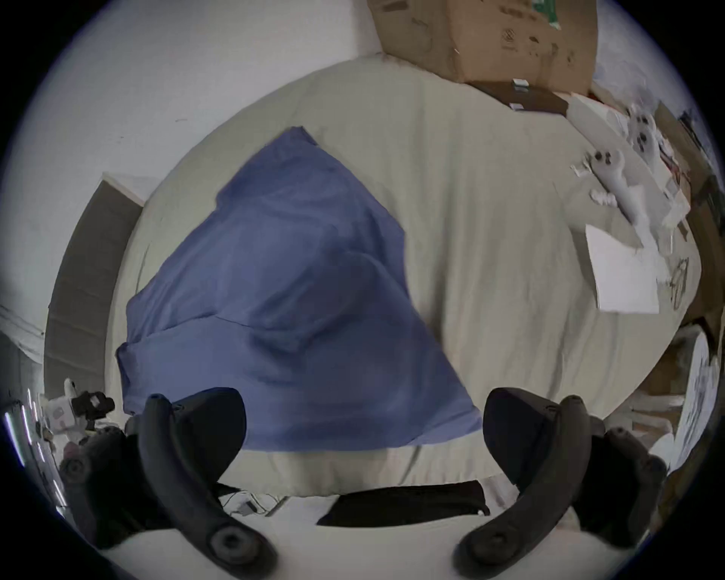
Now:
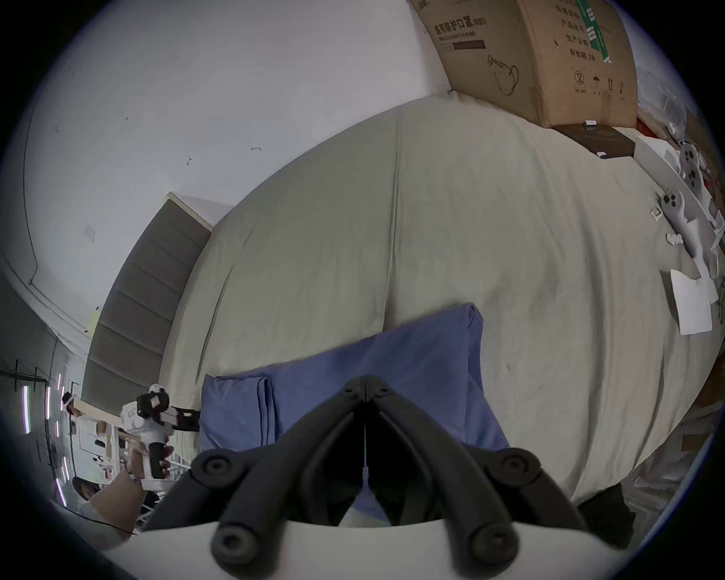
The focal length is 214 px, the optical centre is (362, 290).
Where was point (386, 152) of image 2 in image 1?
[284, 115]
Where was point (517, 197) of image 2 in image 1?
[381, 145]
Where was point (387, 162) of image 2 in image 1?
[280, 124]
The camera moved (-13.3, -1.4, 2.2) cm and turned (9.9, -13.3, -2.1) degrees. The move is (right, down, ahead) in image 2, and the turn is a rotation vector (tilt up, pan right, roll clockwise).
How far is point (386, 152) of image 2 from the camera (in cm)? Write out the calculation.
In image 1: (284, 115)
Lens distortion: too large to triangulate
Depth by eye ≈ 46.4 cm
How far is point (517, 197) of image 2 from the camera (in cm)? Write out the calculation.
In image 1: (381, 145)
Lens distortion: too large to triangulate
Depth by eye ≈ 23.8 cm
